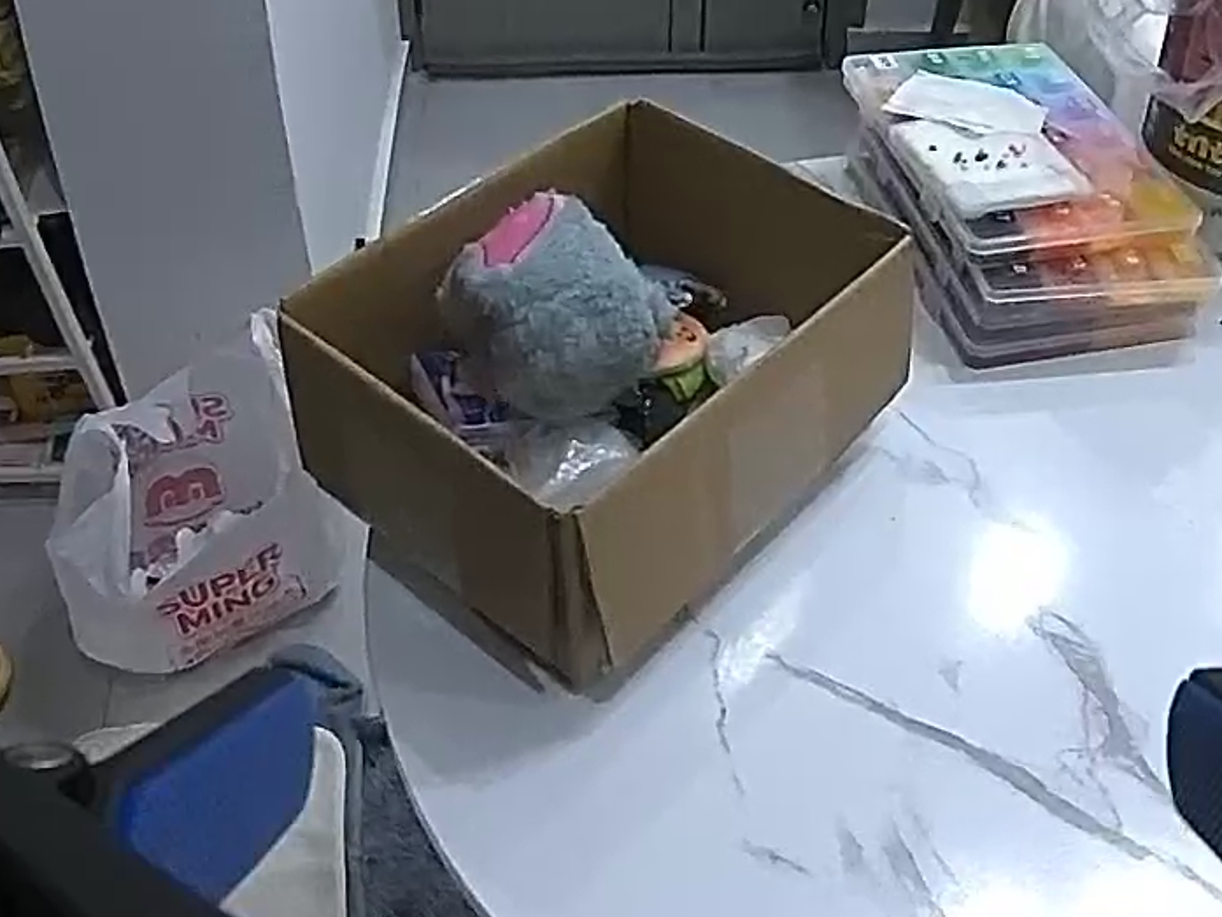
[request] What's smaller in real life, the grey plush toy or the cardboard box at 588,586?
(a) the cardboard box (b) the grey plush toy
[reply] b
[request] Determine whether the grey plush toy is down or up from the cardboard box at 588,586 in the image.
(a) down (b) up
[reply] b
